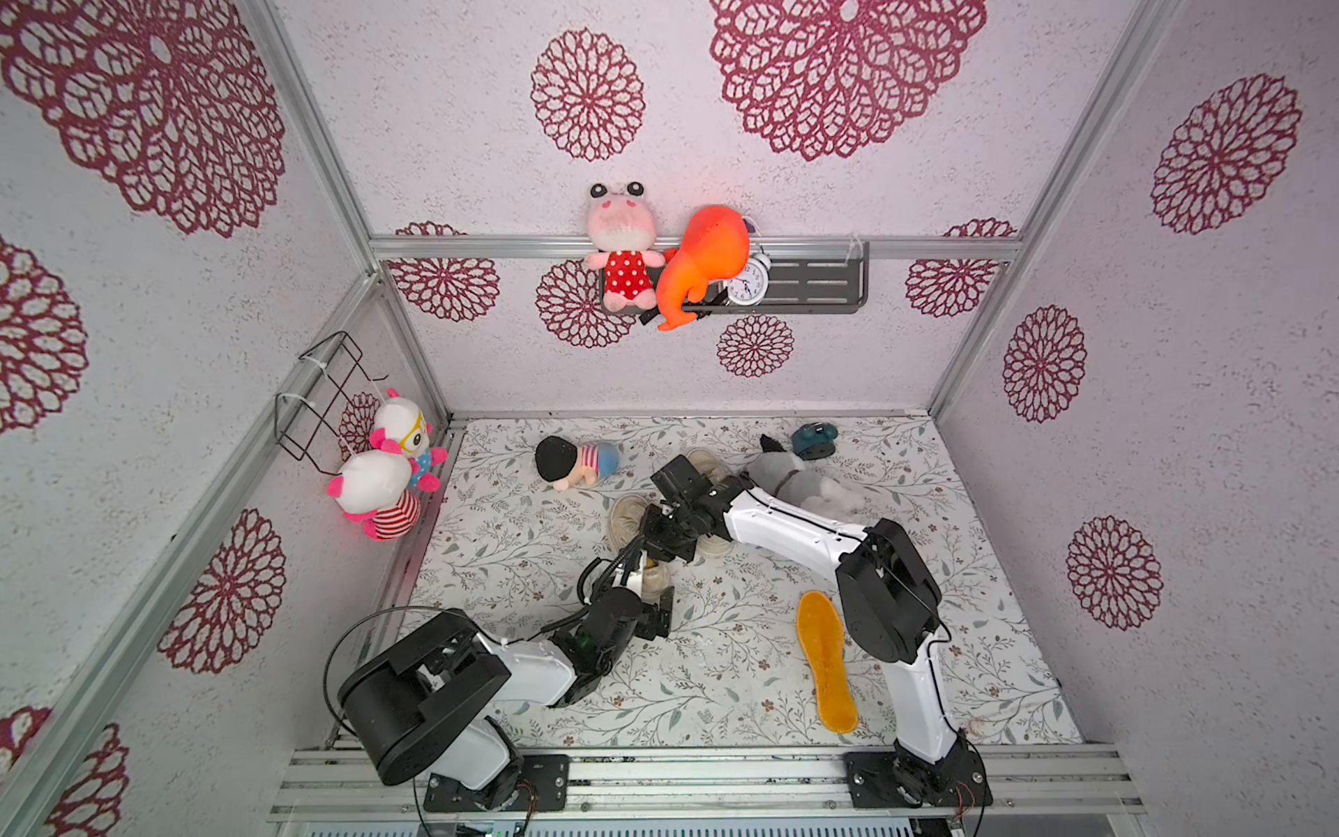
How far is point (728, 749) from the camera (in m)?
0.79
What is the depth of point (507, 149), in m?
0.83
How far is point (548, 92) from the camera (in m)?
0.78
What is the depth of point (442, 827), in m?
0.73
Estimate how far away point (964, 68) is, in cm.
76.1
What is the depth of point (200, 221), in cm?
62.4
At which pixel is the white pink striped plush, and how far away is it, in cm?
(372, 489), 86.5 cm
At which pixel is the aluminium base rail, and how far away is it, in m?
(943, 781), 0.650 m
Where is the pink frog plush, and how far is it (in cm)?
(622, 227), 83.8 cm
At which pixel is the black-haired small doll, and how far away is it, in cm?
(563, 464), 105.5 cm
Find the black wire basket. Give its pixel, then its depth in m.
(310, 418), 0.771 m
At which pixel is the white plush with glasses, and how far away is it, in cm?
(399, 425), 95.4 cm
